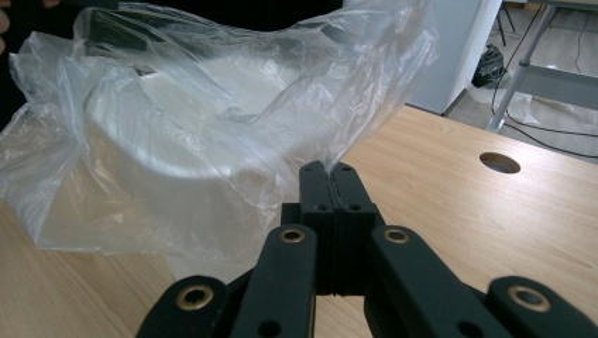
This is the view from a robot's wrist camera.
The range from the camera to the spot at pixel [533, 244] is 299mm.
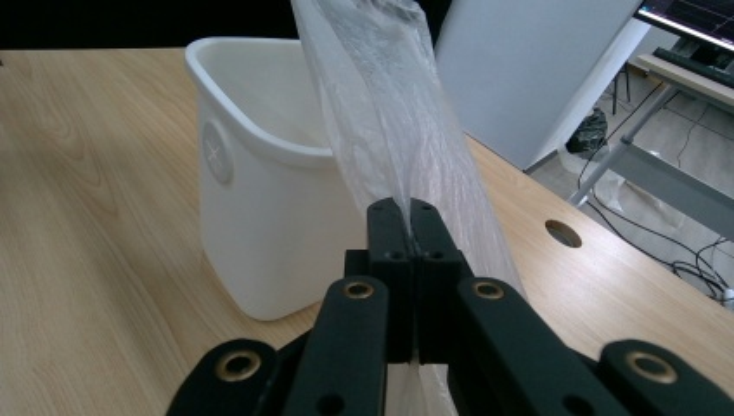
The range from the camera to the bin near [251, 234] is 208mm.
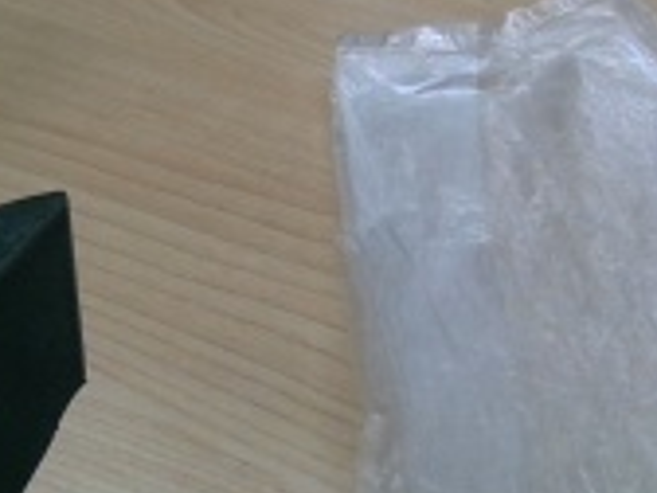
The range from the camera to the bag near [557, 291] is 224mm.
